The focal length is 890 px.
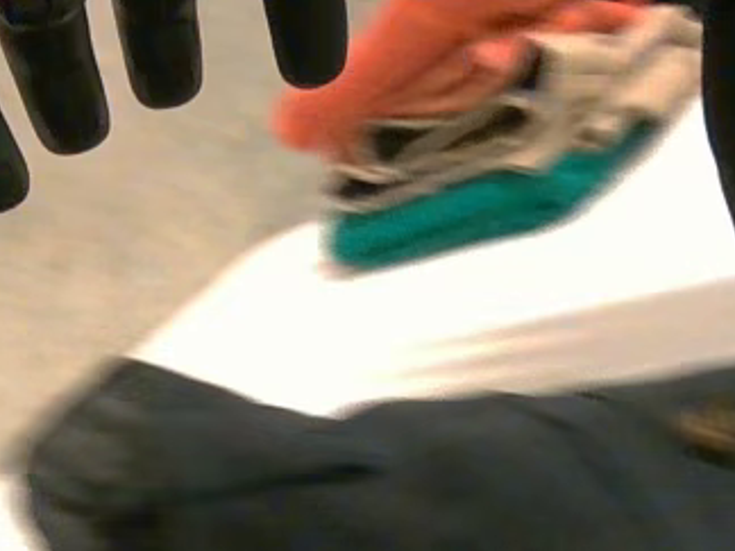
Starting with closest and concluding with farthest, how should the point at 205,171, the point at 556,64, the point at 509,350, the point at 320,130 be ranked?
the point at 509,350 → the point at 556,64 → the point at 320,130 → the point at 205,171

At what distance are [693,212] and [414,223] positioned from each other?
0.18m

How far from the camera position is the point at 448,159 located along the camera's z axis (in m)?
0.58

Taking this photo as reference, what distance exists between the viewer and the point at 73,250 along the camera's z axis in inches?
30.72

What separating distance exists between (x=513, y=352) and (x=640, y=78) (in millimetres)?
236

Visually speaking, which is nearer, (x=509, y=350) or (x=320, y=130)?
(x=509, y=350)

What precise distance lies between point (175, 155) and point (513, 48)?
17.86 inches

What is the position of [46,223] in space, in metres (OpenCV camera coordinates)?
(-0.277, -0.045, 0.764)

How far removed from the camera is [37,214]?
0.76 m

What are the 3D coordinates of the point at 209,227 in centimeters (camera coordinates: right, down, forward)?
(-16.1, -4.7, 91.3)

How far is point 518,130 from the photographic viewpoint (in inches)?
21.63

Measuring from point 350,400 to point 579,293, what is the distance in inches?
5.12

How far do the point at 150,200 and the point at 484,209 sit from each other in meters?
0.40

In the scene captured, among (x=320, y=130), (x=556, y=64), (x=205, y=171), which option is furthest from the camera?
(x=205, y=171)

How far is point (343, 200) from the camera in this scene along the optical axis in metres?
0.63

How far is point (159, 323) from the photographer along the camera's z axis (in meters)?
0.84

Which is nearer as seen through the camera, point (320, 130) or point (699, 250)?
point (699, 250)

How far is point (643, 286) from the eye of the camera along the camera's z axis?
0.43 metres

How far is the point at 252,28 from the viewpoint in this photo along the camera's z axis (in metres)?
1.02

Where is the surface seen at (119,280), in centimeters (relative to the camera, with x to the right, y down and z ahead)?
(-22.8, 0.5, 81.1)

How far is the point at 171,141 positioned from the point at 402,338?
1.543ft

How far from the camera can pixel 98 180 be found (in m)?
0.82

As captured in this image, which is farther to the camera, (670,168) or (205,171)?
(205,171)
